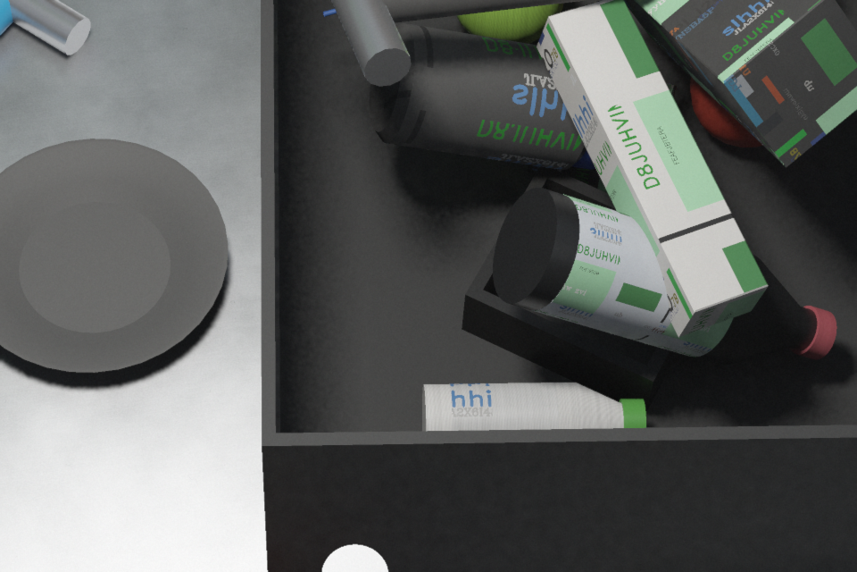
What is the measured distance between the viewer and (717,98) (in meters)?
1.48

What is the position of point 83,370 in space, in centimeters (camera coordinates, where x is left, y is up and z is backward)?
(20.4, -5.0, -149.4)

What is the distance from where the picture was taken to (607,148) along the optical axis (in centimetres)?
143.2

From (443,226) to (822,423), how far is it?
0.26m

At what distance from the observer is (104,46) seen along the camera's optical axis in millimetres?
1633

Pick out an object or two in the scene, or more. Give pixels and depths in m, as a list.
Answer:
- box (651,162): 1.423 m
- jar (477,102): 1.481 m

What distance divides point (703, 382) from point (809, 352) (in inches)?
2.75

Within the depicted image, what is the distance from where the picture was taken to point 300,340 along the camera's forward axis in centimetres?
152.9

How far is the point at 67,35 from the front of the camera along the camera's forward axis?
1.61 meters

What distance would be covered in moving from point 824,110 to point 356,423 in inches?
13.12

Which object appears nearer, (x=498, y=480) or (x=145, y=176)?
(x=498, y=480)

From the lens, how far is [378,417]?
1.51 metres

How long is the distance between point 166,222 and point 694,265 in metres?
0.35

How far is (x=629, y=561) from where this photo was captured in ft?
4.58

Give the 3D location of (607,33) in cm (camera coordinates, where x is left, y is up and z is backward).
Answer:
(-10.3, 14.5, -145.2)

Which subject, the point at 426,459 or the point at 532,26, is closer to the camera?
the point at 426,459

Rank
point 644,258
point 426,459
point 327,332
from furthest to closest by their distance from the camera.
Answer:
point 327,332 → point 644,258 → point 426,459

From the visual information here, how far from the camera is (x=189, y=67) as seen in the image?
64.08 inches
